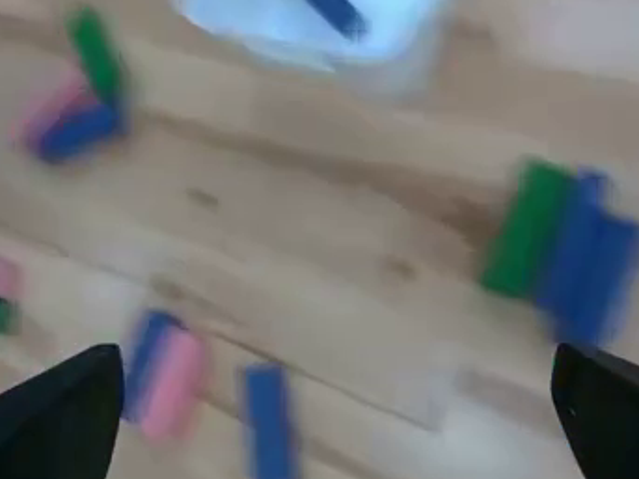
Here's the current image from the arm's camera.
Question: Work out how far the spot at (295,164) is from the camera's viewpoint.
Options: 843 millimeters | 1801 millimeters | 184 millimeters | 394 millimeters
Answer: 394 millimeters

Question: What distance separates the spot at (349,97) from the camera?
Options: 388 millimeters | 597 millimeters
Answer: 388 millimeters

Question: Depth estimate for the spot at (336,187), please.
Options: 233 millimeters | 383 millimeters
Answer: 383 millimeters

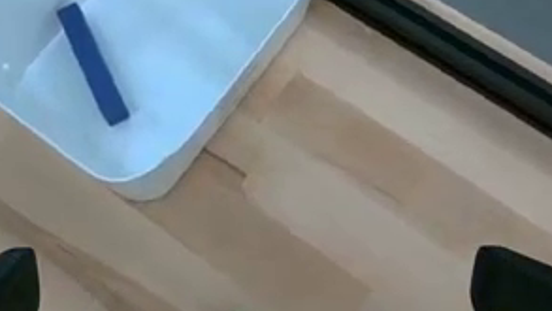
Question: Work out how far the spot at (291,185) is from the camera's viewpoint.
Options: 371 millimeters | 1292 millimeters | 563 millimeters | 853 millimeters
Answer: 371 millimeters

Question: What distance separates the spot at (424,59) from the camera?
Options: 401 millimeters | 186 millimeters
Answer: 401 millimeters

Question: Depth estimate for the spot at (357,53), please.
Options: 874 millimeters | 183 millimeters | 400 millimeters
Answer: 400 millimeters

